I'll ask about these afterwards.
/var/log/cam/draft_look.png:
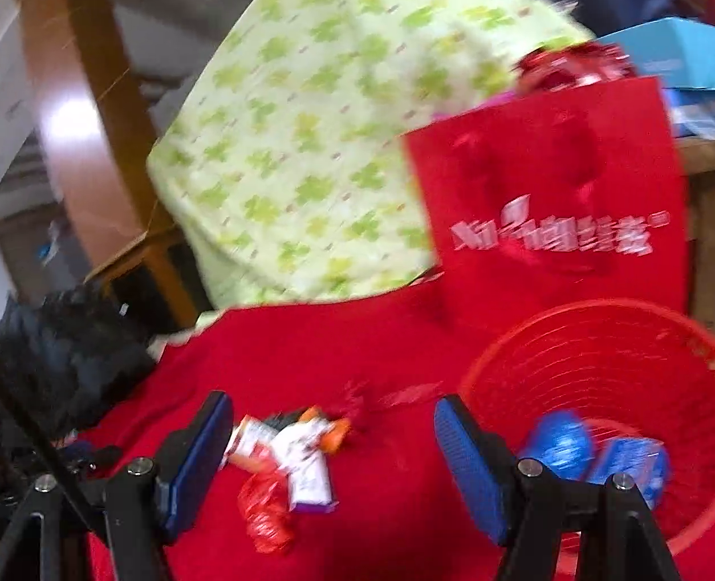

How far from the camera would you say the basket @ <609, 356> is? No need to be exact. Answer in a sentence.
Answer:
Measured from the camera, the basket @ <609, 356> is 27 centimeters away.
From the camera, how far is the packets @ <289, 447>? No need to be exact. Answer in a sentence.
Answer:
The image puts the packets @ <289, 447> at a depth of 37 centimeters.
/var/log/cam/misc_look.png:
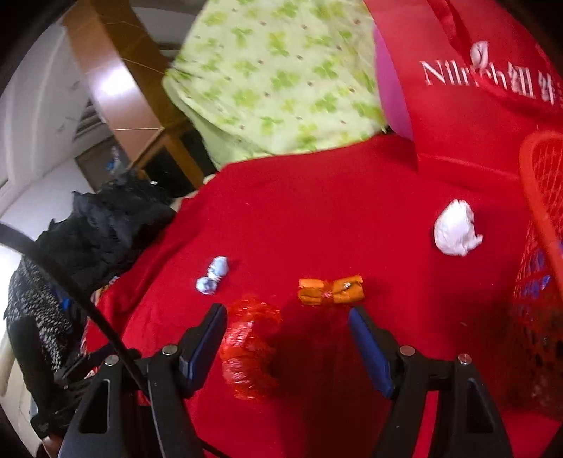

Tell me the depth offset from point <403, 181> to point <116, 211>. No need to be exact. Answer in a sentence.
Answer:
Subtracting the depth of point <403, 181> from that of point <116, 211> gives 27 centimeters.
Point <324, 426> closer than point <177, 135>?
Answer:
yes
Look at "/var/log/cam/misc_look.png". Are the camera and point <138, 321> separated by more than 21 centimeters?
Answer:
yes
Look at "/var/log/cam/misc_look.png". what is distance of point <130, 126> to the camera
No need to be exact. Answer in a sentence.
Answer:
Relative to the camera, point <130, 126> sits at a depth of 82 centimeters.
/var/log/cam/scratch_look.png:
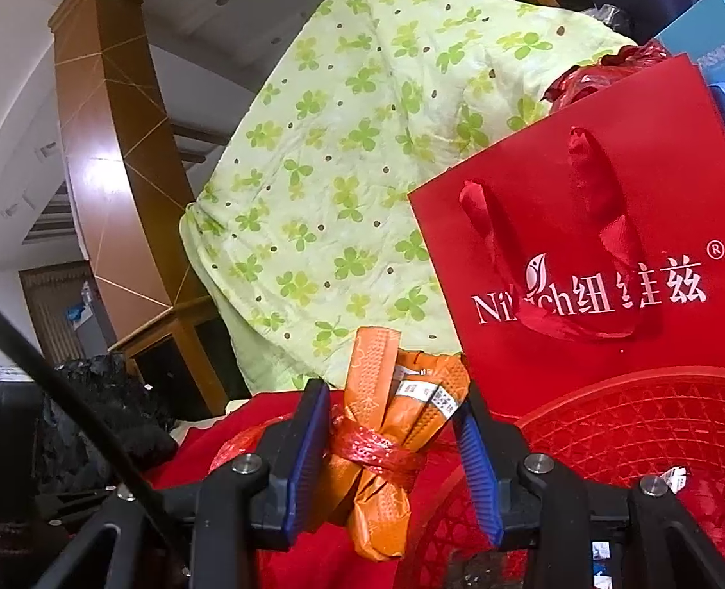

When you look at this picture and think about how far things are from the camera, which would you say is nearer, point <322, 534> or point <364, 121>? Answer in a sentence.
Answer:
Looking at point <322, 534> and point <364, 121>, the camera sits closer to point <322, 534>.
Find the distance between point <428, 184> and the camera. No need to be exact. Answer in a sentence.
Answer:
From the lens, point <428, 184> is about 41 centimeters away.
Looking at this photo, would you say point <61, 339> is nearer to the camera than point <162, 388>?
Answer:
no
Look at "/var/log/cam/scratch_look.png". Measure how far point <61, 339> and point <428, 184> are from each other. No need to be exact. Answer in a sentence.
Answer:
Point <428, 184> lies at a distance from point <61, 339> of about 472 centimeters.
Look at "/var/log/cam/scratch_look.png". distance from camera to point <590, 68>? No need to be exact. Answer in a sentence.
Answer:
Point <590, 68> is at a depth of 34 centimeters.
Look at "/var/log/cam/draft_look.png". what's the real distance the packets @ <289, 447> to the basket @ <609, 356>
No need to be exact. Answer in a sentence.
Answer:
The Euclidean distance from the packets @ <289, 447> to the basket @ <609, 356> measures 36 centimeters.
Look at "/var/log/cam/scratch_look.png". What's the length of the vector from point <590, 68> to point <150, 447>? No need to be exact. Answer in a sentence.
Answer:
The 3D distance between point <590, 68> and point <150, 447> comes to 116 centimeters.
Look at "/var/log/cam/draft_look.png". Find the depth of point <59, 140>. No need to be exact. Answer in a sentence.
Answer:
Point <59, 140> has a depth from the camera of 94 centimeters.
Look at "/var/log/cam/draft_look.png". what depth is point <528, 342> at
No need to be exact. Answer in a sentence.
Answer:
The distance from the camera to point <528, 342> comes out to 28 centimeters.
